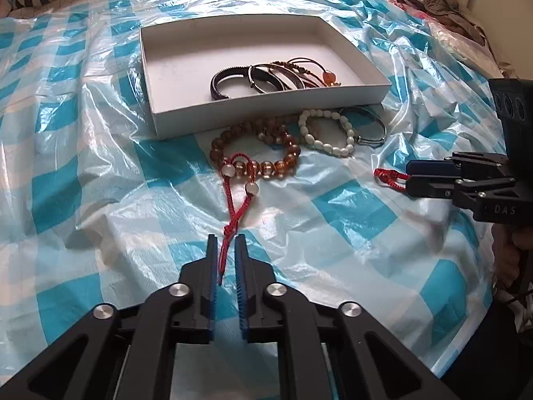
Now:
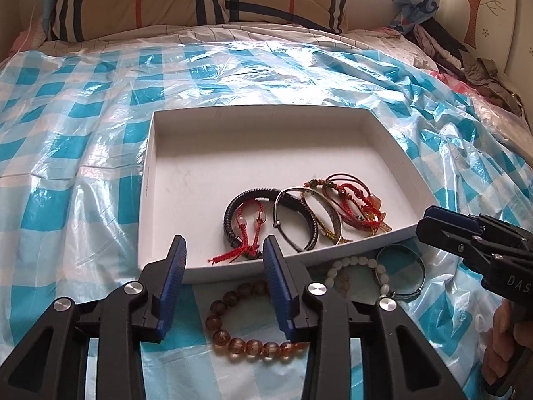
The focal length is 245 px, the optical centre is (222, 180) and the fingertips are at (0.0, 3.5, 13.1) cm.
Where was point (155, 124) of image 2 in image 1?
[142, 37]
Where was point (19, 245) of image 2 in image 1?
[36, 145]
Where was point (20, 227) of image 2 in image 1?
[34, 132]
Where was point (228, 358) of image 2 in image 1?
[233, 179]
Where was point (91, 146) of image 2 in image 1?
[87, 64]
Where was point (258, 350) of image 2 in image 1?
[257, 169]
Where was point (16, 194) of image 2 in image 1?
[25, 113]
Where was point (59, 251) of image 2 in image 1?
[76, 134]
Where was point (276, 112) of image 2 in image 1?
[243, 19]
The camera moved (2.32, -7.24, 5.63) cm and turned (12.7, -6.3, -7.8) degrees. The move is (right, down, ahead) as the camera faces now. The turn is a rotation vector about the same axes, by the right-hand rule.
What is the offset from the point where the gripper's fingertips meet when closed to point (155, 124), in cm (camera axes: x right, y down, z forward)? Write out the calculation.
Match in image 1: (142, 37)
Lens distortion: too large to triangulate
Depth ≈ 26.6 cm
Right of the camera ≈ -7.6 cm
Down from the camera ≈ -6.3 cm
Offset = (right, down, depth) - fingertips = (-7.6, -6.3, 26.6) - (0.0, 3.5, 13.1) = (-7.6, -9.8, 13.5) cm
Between the fingers? no
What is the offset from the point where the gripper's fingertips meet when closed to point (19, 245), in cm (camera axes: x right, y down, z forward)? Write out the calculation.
Match in image 1: (36, 145)
Lens distortion: too large to triangulate
Depth ≈ 16.0 cm
Right of the camera ≈ -18.4 cm
Down from the camera ≈ 5.9 cm
Offset = (right, down, depth) - fingertips = (-18.4, 5.9, 16.0) - (0.0, 3.5, 13.1) = (-18.4, 2.4, 2.9) cm
Between the fingers? no
